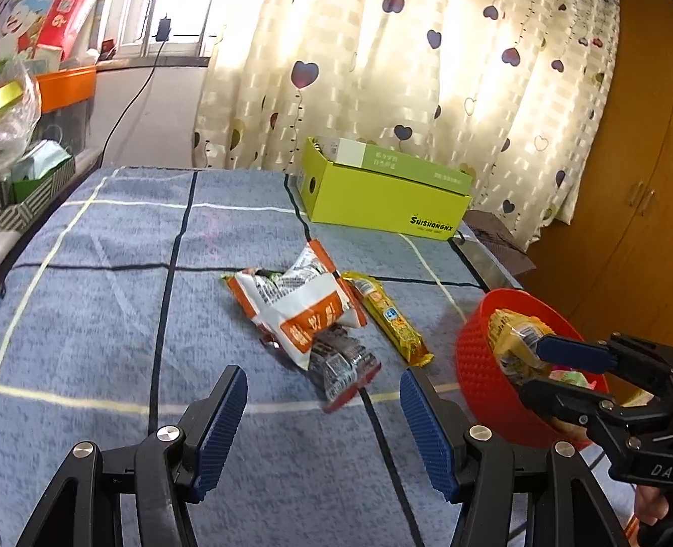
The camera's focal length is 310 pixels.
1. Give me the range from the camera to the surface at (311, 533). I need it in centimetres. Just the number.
13.9
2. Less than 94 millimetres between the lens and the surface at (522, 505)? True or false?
False
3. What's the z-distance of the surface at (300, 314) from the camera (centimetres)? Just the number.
21.2
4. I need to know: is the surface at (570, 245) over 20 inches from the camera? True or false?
True
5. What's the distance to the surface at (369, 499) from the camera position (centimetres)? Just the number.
16.7
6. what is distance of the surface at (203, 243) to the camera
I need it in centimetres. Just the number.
33.2
